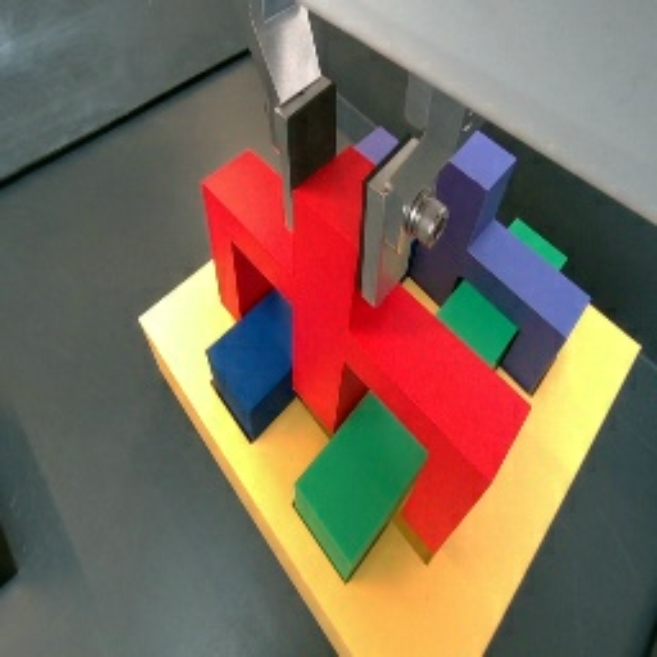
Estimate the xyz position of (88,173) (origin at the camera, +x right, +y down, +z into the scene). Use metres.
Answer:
(-0.225, -0.112, 0.384)

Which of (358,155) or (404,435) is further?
(404,435)

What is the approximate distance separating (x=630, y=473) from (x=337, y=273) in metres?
0.27

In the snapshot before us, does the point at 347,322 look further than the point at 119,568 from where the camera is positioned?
No

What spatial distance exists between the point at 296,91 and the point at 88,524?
23.5cm

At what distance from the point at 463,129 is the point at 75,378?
29.5 centimetres

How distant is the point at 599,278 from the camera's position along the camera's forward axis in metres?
0.33

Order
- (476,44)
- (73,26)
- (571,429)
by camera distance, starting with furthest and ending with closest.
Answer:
(73,26)
(571,429)
(476,44)

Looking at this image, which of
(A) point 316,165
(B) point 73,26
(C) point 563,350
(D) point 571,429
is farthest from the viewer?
(B) point 73,26

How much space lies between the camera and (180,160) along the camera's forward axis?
1.303ft

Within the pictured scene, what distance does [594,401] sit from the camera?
0.24 metres

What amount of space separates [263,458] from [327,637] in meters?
0.09

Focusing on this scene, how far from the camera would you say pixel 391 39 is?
0.08 metres

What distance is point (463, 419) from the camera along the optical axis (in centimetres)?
14.1

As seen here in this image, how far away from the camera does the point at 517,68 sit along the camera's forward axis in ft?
0.21

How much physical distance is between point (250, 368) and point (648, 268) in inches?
11.88

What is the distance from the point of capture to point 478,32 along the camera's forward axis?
6.6 centimetres

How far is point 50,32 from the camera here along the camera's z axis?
1.252 ft

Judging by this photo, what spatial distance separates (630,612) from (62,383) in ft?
1.28

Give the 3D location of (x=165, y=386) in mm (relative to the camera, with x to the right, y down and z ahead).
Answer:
(-113, 32, 291)

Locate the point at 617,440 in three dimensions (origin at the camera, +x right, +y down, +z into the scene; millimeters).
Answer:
(215, 61, 289)

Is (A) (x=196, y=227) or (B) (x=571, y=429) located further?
(A) (x=196, y=227)

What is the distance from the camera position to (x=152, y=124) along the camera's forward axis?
42.0 centimetres
